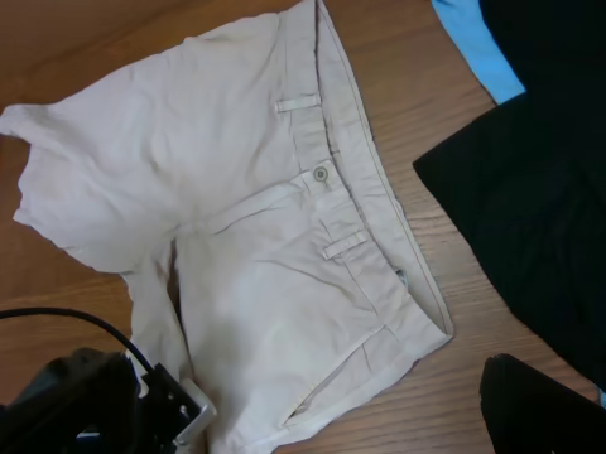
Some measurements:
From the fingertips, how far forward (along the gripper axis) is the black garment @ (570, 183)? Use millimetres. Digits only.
288
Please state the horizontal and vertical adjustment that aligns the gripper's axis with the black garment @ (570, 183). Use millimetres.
right: 241, down: 49
